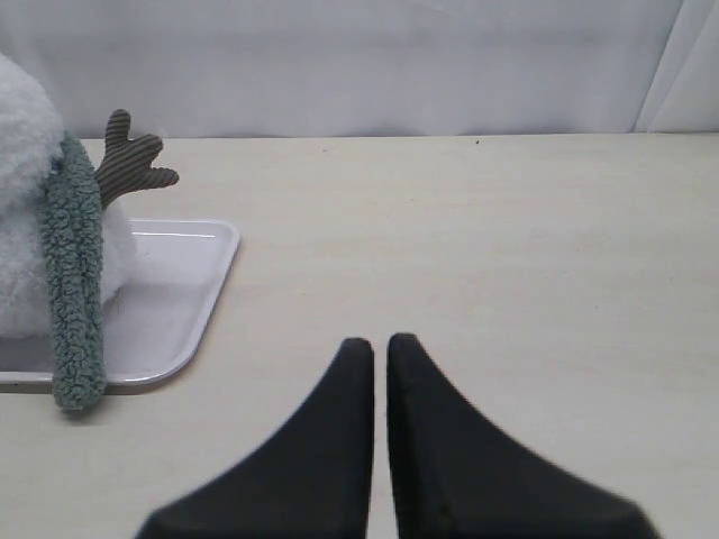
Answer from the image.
From the snowman at x=18, y=225, how far is the point at x=202, y=240?
18 cm

Judge whether the snowman at x=18, y=225 lies more than 20 cm away from the camera.
yes

Is the point at x=472, y=188 farther from the camera than the point at x=700, y=495, or is it the other way around?
the point at x=472, y=188

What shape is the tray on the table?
Rectangular with rounded corners

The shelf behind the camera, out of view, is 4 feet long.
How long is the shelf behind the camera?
4 feet

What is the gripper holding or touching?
Nothing

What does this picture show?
A fluffy white plush figure with a grey-green scarf and a brown stick-like arm sits on a light grey tray on a pale wooden table, with dark gripper fingers at the bottom of the view.

